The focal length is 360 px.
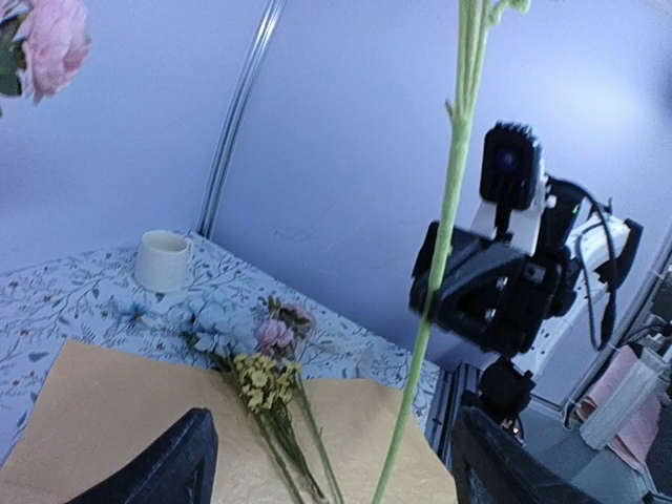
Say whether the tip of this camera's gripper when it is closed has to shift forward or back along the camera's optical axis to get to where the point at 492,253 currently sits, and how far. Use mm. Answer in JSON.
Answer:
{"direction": "forward", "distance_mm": 103}

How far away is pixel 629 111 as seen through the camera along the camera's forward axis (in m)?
0.509

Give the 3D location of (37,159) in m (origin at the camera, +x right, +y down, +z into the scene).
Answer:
(-0.477, -0.143, 0.429)

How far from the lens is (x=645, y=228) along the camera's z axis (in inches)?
21.31

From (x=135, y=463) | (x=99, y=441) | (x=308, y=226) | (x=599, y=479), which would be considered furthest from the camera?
(x=308, y=226)

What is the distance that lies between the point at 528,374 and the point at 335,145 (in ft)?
1.946

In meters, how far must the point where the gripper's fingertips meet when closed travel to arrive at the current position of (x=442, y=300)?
0.097

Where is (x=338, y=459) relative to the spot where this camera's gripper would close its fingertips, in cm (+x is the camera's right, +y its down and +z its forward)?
(0.7, 22.1, 31.3)

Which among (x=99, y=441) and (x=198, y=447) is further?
(x=99, y=441)

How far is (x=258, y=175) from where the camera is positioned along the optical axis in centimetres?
85.5

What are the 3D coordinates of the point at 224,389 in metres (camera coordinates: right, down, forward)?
(-0.151, 0.196, 0.455)

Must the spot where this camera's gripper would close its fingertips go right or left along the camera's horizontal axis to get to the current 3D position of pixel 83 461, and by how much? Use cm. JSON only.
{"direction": "left", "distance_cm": 26.1}

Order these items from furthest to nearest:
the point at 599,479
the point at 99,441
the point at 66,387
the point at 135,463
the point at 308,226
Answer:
1. the point at 308,226
2. the point at 599,479
3. the point at 66,387
4. the point at 99,441
5. the point at 135,463

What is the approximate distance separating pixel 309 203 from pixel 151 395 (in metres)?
0.547

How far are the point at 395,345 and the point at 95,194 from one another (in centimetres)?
67.9

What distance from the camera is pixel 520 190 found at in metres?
0.203

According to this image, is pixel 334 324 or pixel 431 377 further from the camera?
pixel 334 324

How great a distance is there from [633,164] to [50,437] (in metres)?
1.020

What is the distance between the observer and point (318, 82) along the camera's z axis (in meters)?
0.753

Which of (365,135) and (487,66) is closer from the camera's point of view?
(487,66)

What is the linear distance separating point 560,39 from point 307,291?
809mm

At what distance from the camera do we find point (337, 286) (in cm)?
83.3

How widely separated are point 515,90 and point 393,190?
0.332m

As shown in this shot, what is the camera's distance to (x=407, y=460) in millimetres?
439

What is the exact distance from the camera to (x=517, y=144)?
0.194 m

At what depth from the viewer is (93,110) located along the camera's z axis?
493mm

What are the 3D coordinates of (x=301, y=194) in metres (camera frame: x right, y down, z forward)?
(-0.072, -0.123, 0.822)
